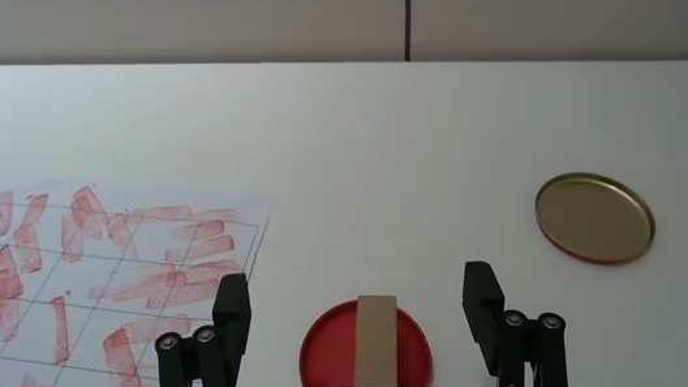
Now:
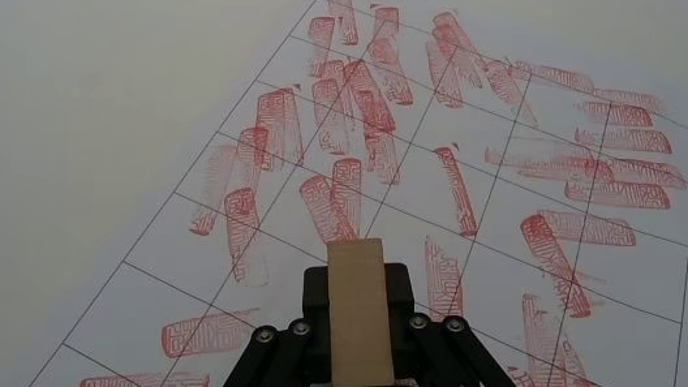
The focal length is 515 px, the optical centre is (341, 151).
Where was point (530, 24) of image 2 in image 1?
[151, 177]
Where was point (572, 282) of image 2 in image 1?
[133, 375]
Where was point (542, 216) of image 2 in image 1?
[123, 329]
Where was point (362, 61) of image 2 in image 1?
[7, 246]
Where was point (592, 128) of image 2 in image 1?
[180, 247]
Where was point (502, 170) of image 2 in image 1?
[101, 301]
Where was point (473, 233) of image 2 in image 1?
[65, 360]
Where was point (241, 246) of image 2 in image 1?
out of view
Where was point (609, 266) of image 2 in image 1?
hidden
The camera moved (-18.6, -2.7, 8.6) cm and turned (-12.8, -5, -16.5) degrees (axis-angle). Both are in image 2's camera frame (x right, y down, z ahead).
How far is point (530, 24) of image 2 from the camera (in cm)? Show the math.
In image 1: (151, 177)
Lens distortion: small
Corrected for the turn = (151, 177) rotated by (12.8, 5, 16.5) degrees = (213, 14)
Disparity in x = 213 - 530 = -317 px
Pixels from centre = 213 - 341 = -128 px
Depth = (focal length · move right - pixels from centre · move ahead) / disparity = (515 · (-18.6) - (-128) · 8.6) / (-317) = (-9579 - (-1100.8)) / (-317) = -8478.2 / (-317) = 26.7 cm
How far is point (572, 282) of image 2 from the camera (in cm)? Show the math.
In image 1: (133, 375)
Lens distortion: small
Corrected for the turn = (133, 375) rotated by (12.8, 5, 16.5) degrees = (159, 190)
Disparity in x = 159 - 572 = -413 px
Pixels from centre = 159 - 341 = -182 px
Depth = (focal length · move right - pixels from centre · move ahead) / disparity = (515 · (-18.6) - (-182) · 8.6) / (-413) = (-9579 - (-1565.2)) / (-413) = -8013.8 / (-413) = 19.4 cm
